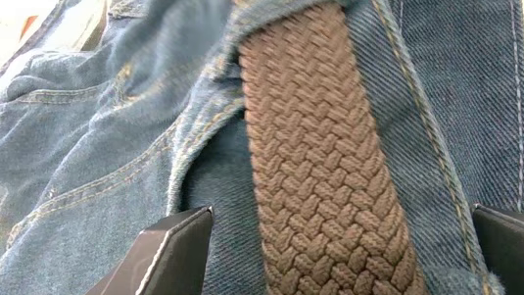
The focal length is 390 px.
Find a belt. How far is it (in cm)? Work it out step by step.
Position in the image: (333, 256)
Edge pixels: (263, 249), (400, 206)
Apparent size = √((400 - 263)² + (249 - 206)²) = 144 px
Real size ≈ 3.2 cm
Depth = focal length × real size / apparent size = 390 × 3.2 / 144 = 8.7 cm
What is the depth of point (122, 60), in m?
0.23
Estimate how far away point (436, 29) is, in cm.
12.4
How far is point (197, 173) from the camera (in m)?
0.14
